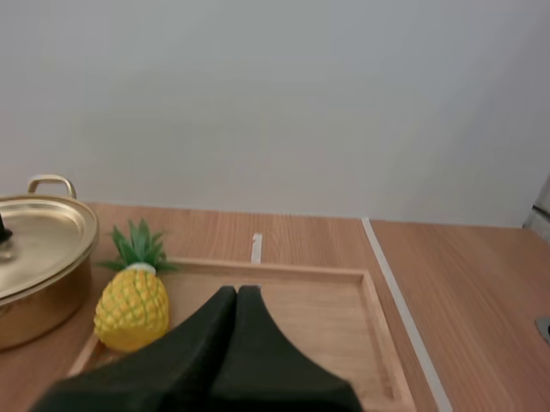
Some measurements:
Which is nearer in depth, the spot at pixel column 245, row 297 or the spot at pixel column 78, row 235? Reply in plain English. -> the spot at pixel column 245, row 297
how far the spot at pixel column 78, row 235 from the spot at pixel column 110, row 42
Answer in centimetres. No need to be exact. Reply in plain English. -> About 24 cm, straight-line.
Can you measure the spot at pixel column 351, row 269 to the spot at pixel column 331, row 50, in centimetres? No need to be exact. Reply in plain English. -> About 26 cm apart.
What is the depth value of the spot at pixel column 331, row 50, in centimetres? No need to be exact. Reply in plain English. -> I'd estimate 40 cm.
